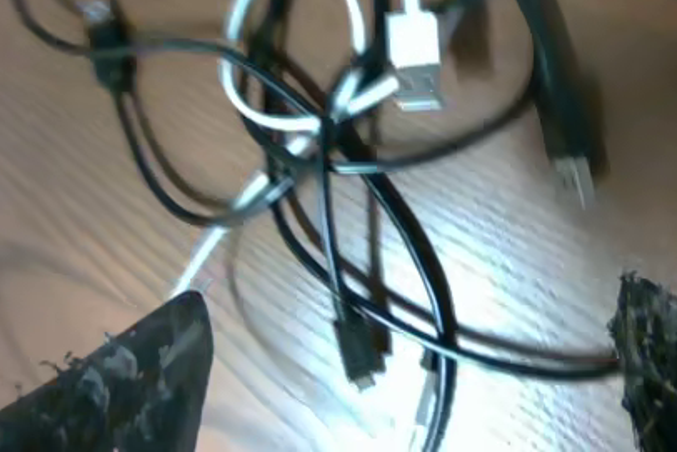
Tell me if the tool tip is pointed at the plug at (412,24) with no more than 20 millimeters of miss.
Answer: no
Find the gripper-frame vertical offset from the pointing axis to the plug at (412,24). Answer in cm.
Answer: 4.0 up
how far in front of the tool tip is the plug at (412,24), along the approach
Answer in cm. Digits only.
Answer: 8.2
